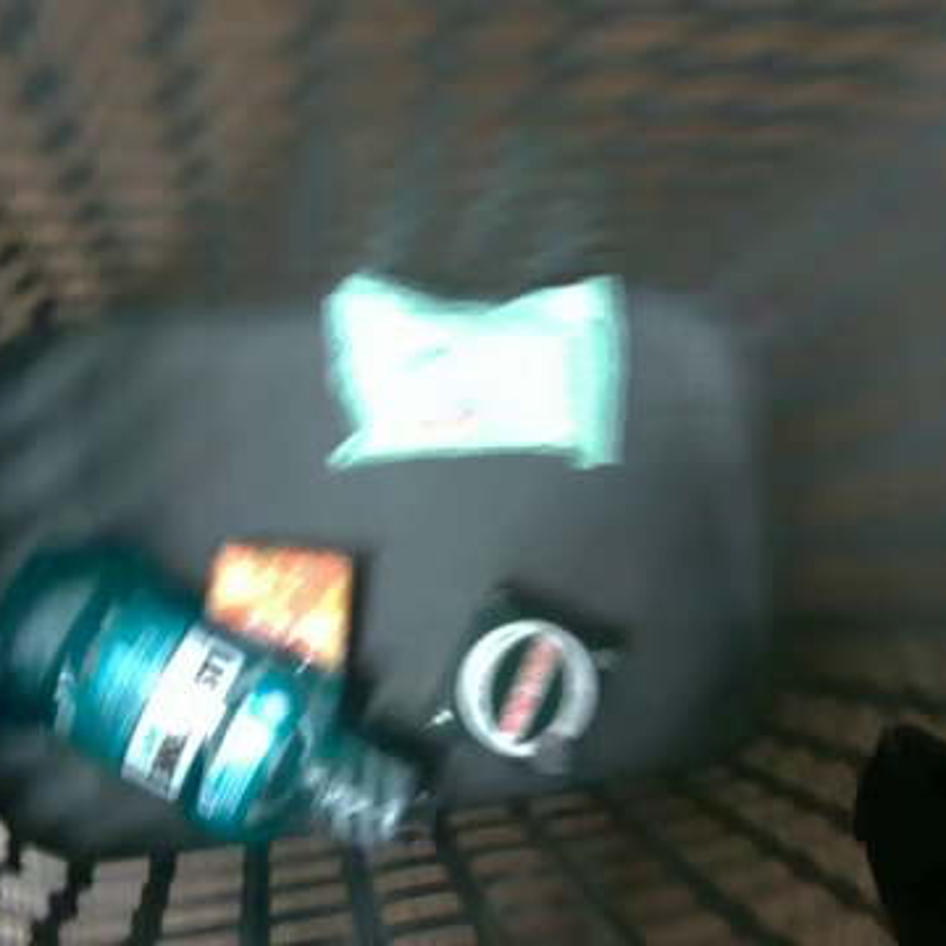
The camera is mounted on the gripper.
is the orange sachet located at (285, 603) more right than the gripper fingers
No.

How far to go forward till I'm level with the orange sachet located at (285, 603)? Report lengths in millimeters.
About 217 millimeters along the axis.

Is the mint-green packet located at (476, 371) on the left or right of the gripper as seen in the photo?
Right.

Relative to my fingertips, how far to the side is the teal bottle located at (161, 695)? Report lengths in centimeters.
10.5 centimeters to the left, approximately.

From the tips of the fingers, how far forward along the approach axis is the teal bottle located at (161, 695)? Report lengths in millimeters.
178 millimeters forward.

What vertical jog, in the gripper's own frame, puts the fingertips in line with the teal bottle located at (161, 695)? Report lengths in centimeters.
The up/down move of the end effector in its own frame that lines it up with the teal bottle located at (161, 695) is 14.2 centimeters down.

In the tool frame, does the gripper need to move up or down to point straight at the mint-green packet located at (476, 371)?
Shift down.

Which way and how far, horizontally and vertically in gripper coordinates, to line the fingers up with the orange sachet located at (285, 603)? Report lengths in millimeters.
Move 64 millimeters to the left and 127 millimeters down.

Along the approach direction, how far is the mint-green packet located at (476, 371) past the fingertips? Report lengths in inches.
Estimated 11.7 inches.

